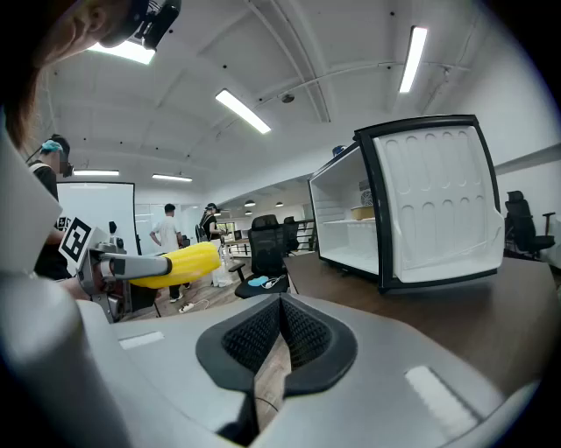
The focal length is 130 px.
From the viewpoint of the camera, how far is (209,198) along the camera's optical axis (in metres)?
4.89

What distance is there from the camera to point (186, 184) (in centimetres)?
457.3

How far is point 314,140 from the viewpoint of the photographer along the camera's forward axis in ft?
10.21

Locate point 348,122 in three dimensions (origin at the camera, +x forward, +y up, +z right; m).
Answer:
(2.683, 2.674, 1.732)

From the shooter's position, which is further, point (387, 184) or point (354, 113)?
point (354, 113)

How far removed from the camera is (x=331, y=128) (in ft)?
9.47

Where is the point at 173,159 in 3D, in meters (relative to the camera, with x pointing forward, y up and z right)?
(3.251, 2.091, -3.414)

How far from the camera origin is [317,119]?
291.4 centimetres

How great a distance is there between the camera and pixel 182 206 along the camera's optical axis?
4527mm

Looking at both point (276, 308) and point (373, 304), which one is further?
point (373, 304)

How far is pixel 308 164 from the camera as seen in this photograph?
10.785 feet

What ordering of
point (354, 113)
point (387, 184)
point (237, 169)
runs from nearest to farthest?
1. point (387, 184)
2. point (354, 113)
3. point (237, 169)

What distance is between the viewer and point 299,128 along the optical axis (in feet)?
10.28

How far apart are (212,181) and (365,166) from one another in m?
5.46

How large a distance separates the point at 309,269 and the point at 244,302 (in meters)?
0.63

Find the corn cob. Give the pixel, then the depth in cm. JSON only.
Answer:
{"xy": [176, 264], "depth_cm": 15.5}

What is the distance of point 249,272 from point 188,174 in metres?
4.41

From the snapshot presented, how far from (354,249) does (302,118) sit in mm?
3654
